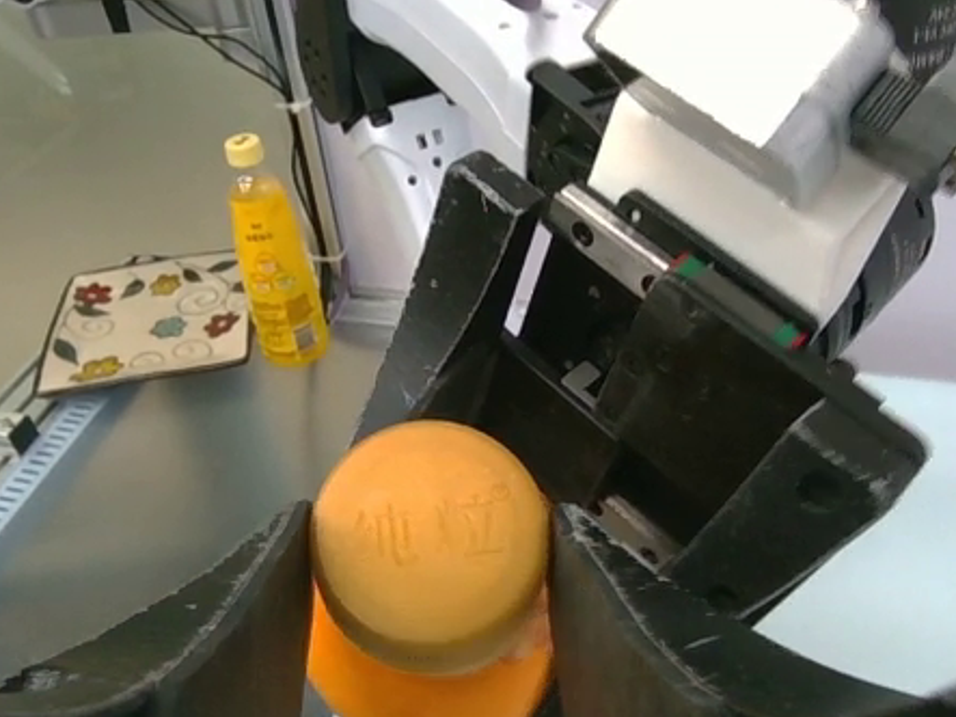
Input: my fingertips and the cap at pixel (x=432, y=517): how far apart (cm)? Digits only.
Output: 1.2
